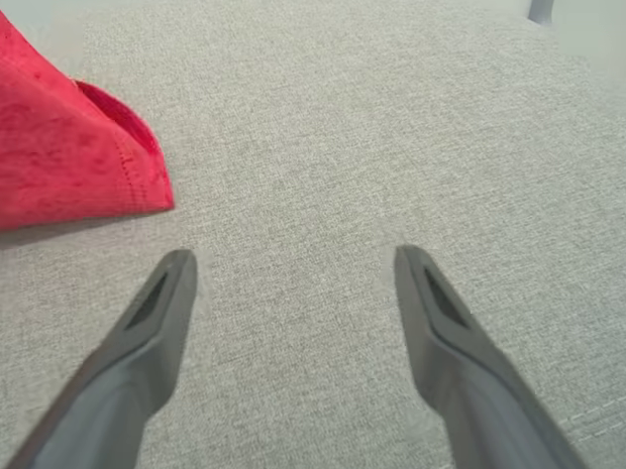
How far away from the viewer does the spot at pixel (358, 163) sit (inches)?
9.7
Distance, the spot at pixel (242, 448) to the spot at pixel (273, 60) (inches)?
9.3
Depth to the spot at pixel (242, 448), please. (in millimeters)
168
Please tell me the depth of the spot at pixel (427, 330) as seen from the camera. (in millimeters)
86
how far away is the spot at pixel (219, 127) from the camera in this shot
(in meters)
0.264
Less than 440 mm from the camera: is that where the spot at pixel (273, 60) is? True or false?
True.
